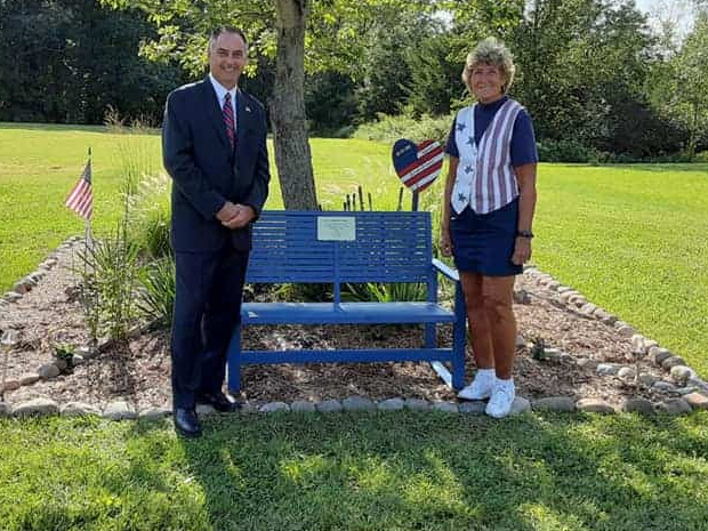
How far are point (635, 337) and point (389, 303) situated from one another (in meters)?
1.89

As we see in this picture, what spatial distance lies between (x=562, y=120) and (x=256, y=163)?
2533 cm

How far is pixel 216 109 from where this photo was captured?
3.57m

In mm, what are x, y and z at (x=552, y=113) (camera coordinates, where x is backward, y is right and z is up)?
(-27392, 7135, 5498)

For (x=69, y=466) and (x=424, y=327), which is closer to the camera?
(x=69, y=466)

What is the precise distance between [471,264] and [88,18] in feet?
128

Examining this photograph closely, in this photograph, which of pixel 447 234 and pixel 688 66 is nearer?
pixel 447 234

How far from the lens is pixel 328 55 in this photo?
6765 millimetres

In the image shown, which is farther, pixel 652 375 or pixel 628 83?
pixel 628 83

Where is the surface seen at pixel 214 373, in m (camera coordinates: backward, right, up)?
(-3.92, -0.72, -0.56)

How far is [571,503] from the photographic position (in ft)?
10.6

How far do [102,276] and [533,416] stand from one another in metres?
2.86

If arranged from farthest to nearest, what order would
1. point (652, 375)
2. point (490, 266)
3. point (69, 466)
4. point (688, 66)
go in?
1. point (688, 66)
2. point (652, 375)
3. point (490, 266)
4. point (69, 466)

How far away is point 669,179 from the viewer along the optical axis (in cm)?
1905

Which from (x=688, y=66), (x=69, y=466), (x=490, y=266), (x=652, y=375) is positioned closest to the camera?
(x=69, y=466)

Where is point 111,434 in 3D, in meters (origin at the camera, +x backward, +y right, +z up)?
(-3.62, -1.16, -0.80)

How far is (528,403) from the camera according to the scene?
165 inches

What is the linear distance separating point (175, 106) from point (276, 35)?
267 centimetres

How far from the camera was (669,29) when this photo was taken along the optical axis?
120ft

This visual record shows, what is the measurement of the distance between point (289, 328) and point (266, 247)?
2.53ft

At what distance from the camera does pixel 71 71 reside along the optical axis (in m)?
38.2

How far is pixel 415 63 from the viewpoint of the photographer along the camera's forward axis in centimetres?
3083

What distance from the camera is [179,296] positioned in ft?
12.1
